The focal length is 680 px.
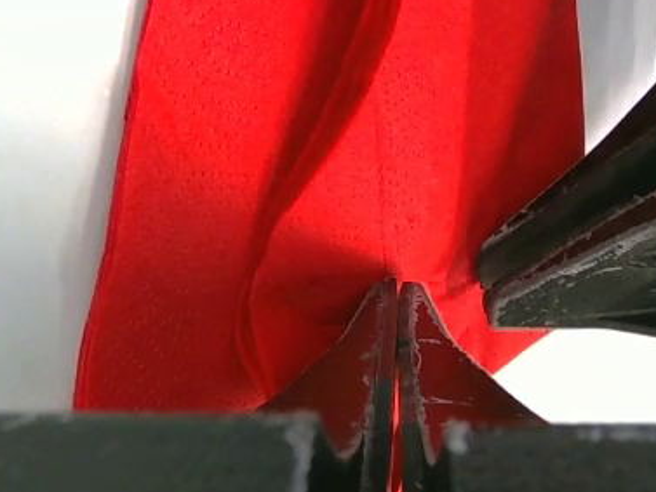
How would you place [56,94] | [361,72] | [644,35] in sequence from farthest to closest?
1. [644,35]
2. [361,72]
3. [56,94]

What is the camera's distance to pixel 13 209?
10.4 centimetres

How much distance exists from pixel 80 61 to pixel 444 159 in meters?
0.079

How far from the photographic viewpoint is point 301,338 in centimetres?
14.3

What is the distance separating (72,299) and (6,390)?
0.67 inches

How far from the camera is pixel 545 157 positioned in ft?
0.578

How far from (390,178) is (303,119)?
2.5cm

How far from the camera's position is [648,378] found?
0.326 meters

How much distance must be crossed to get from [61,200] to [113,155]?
0.41 inches

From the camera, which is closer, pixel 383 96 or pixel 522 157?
pixel 383 96

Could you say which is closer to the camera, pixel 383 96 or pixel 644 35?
pixel 383 96

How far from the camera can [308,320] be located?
0.144 m

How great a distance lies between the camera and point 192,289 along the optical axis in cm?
12.5

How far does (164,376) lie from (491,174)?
0.292 ft

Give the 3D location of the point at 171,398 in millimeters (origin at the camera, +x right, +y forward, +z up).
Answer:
(-28, 130, -28)

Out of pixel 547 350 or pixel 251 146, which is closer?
pixel 251 146

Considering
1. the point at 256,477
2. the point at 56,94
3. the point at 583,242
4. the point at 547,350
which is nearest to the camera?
the point at 256,477

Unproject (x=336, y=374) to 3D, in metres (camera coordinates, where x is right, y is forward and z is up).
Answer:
(0.001, 0.095, -0.018)

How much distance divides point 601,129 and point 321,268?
118mm

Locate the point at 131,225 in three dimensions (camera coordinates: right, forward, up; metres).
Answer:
(-0.031, 0.112, 0.003)

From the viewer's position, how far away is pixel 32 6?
0.096 m

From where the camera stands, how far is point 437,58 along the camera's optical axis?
0.139 meters

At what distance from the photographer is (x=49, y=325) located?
4.52 inches
